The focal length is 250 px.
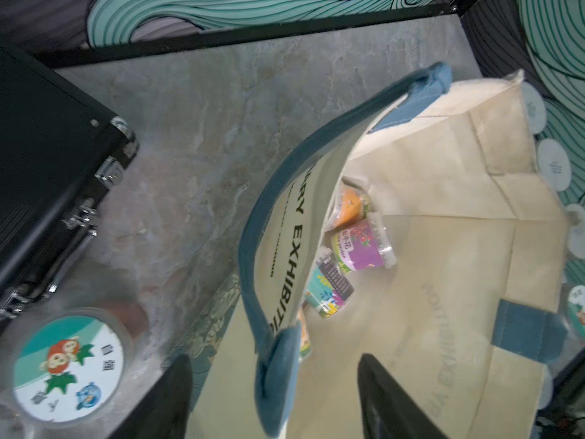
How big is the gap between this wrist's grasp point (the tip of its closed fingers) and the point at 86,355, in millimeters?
191

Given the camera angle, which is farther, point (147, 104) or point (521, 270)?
point (147, 104)

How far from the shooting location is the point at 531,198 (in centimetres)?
21.6

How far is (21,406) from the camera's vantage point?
0.547 feet

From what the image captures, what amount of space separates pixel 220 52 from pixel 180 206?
0.224 meters

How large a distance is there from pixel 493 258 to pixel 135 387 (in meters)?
0.399

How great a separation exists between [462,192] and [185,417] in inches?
11.25

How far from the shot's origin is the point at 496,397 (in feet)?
0.726

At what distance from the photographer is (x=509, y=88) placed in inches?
6.86

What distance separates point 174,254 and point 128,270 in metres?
0.053

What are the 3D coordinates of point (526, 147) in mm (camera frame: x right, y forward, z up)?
(163, 186, 47)

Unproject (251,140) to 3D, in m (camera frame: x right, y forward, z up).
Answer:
(-0.061, 0.355, 0.107)

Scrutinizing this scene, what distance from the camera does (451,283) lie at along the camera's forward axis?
276 millimetres

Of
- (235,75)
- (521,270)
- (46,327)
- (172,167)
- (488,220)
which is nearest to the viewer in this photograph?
(46,327)

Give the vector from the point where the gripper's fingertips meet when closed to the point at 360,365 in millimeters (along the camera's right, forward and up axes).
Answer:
(32, 0, 1)

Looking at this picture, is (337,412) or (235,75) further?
(235,75)

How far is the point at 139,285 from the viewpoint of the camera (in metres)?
0.277

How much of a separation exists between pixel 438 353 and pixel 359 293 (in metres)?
0.108

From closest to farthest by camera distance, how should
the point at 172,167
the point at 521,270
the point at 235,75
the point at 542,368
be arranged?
the point at 542,368
the point at 521,270
the point at 172,167
the point at 235,75

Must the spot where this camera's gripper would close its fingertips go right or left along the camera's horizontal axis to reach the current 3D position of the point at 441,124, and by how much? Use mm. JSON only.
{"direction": "right", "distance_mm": 129}

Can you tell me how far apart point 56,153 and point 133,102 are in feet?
0.396

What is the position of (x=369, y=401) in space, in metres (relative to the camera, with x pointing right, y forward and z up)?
(0.026, 0.086, -0.059)

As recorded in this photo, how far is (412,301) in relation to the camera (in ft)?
0.985

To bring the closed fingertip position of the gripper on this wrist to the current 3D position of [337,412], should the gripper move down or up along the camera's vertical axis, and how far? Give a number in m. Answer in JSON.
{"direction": "down", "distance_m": 0.146}

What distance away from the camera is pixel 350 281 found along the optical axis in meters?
0.357

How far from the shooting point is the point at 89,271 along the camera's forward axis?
26.1 cm

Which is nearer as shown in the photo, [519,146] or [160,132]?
[519,146]
